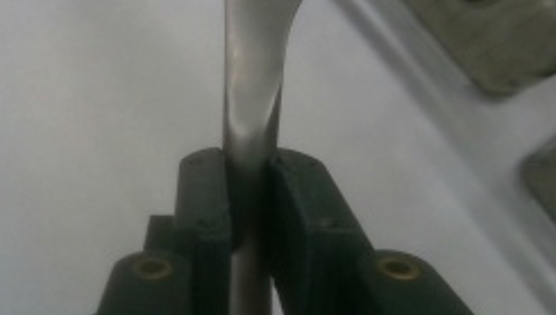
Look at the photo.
**Question:** Is distance camera to point (x=200, y=10) smaller than 390 mm? Yes or no?
**Answer:** yes

**Question:** Check whether the distance from the camera to point (x=386, y=132) is below 300 mm. Yes or no?
**Answer:** yes

**Question:** Please compute the straight-line distance between point (x=26, y=44) and point (x=119, y=19). Answer in mm.
**Answer:** 40 mm

**Question:** Between point (x=200, y=10) and point (x=377, y=184), how far is it, in mm?
**Answer:** 102 mm

**Question:** Range to point (x=545, y=148), in mm?
**Answer:** 215 mm

**Question:** Point (x=119, y=19) — depth, in mm?
**Answer:** 198 mm

**Question:** For this image, is point (x=194, y=82) less than 400 mm away from the camera? Yes or no?
**Answer:** yes

